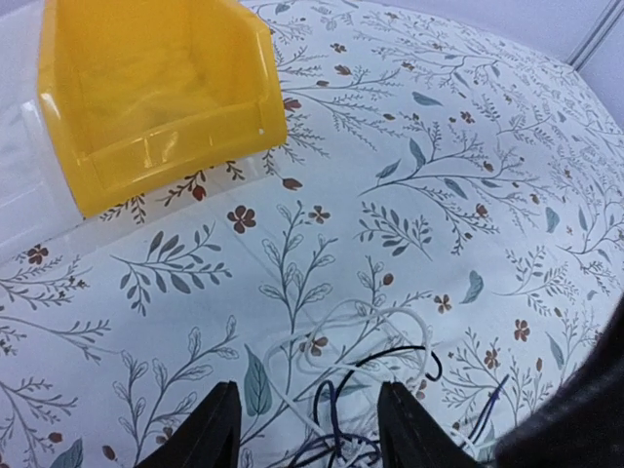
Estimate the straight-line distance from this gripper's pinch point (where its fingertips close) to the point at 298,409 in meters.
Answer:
0.062

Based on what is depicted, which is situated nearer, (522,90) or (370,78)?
(370,78)

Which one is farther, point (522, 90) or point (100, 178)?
point (522, 90)

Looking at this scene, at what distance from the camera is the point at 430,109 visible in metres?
0.273

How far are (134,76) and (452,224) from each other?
0.875 feet

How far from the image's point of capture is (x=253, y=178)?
0.201m

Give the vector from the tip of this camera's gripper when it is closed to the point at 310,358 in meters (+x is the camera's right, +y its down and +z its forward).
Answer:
(0.000, 0.013, 0.064)

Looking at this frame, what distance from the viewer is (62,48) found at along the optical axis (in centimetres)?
14.6

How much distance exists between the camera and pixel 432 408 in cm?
15.5

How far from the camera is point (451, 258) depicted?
202mm

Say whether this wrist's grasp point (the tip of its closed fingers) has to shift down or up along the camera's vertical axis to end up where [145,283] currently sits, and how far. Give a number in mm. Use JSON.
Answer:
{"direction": "up", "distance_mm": 24}

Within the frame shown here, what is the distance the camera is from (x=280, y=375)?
5.96 inches

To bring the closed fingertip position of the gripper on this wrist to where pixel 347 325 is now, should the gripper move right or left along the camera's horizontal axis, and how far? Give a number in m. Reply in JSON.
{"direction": "right", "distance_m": 0.020}

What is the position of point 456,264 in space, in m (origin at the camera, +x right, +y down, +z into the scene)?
(0.096, 0.023, 0.201)

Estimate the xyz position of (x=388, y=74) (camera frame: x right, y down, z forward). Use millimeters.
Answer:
(75, -147, 286)

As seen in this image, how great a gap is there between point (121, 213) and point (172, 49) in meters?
0.161

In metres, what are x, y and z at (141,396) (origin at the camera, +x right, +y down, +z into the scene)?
(-0.080, 0.080, 0.132)

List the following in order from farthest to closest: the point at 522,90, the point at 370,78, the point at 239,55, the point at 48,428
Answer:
the point at 522,90 → the point at 370,78 → the point at 239,55 → the point at 48,428

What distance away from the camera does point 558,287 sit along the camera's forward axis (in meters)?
0.211

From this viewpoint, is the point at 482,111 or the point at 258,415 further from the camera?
the point at 482,111

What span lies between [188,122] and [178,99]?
82 mm

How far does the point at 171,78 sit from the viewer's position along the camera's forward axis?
22.7cm

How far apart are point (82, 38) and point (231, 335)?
247mm

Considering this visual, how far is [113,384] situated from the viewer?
131 mm

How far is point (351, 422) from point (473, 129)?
0.265m

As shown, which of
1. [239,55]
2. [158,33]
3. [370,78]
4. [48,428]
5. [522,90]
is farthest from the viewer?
[522,90]

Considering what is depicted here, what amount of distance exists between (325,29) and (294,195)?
0.714 ft
